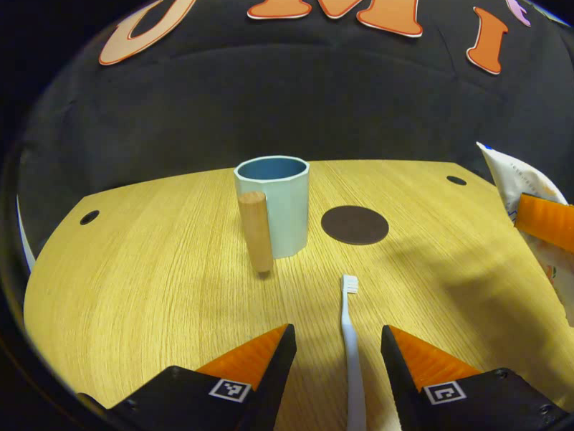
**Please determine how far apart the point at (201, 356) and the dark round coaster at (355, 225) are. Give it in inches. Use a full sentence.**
Going straight from the point at (201, 356) to the dark round coaster at (355, 225) covers 8.0 inches.

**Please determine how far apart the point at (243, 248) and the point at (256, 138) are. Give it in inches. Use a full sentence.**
Going straight from the point at (243, 248) to the point at (256, 138) covers 8.3 inches.

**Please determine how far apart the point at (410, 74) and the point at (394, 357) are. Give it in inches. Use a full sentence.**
Going straight from the point at (410, 74) to the point at (394, 357) covers 17.1 inches.

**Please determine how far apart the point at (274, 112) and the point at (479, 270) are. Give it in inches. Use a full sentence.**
Going straight from the point at (274, 112) to the point at (479, 270) covers 14.0 inches.

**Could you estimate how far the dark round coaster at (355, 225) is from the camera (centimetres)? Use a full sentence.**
The camera is separated from the dark round coaster at (355, 225) by 23.6 centimetres.

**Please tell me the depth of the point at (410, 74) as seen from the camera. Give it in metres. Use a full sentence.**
The point at (410, 74) has a depth from the camera of 0.280 metres.

